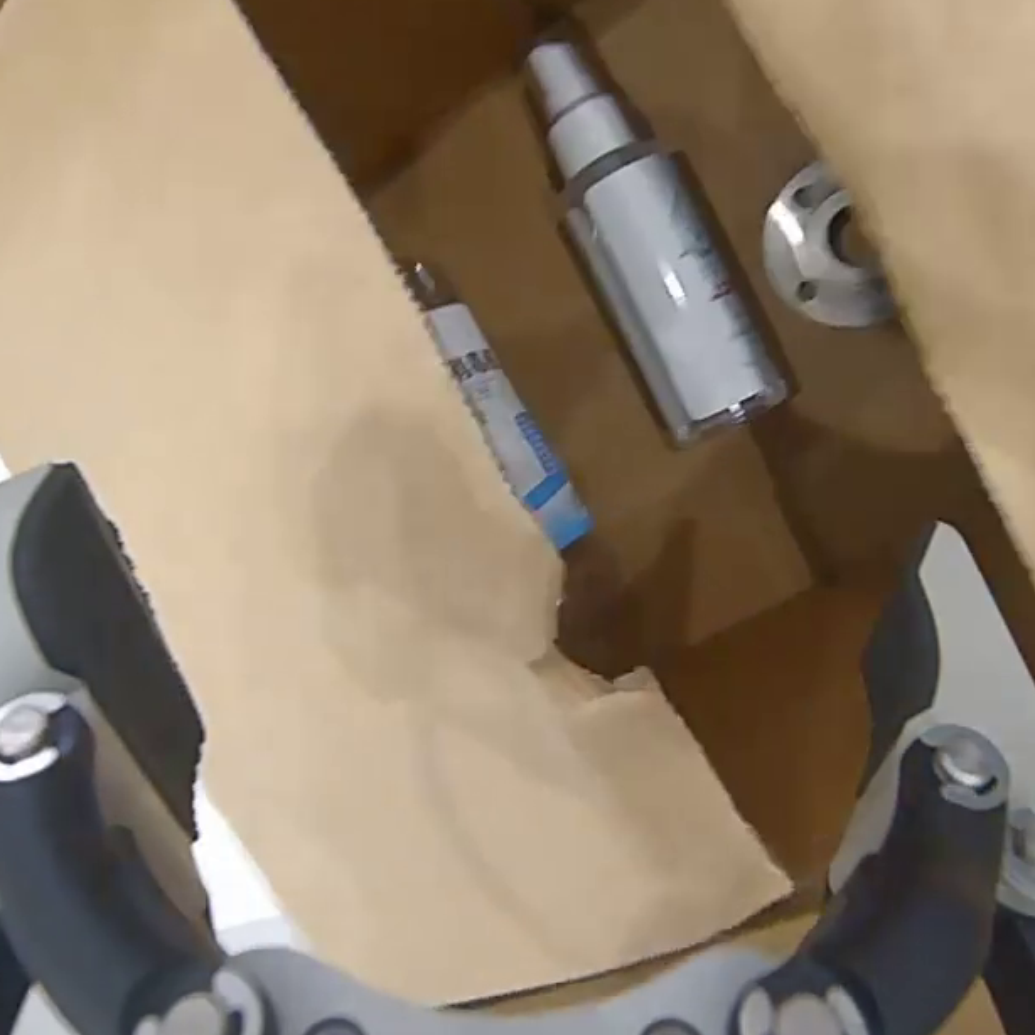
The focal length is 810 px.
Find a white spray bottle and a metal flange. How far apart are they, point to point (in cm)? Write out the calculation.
White spray bottle: pixel (664, 278), depth ≈ 25.9 cm
Metal flange: pixel (816, 250), depth ≈ 25.2 cm
Difference across the image ≈ 4.7 cm
Depth difference = 25.9 − 25.2 = 0.7 cm
Total distance = √(difference across the image² + depth difference²) = √(4.7² + 0.7²) = 4.8 cm
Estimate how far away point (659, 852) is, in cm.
15.5
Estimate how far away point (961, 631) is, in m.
0.098
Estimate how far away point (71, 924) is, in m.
0.062
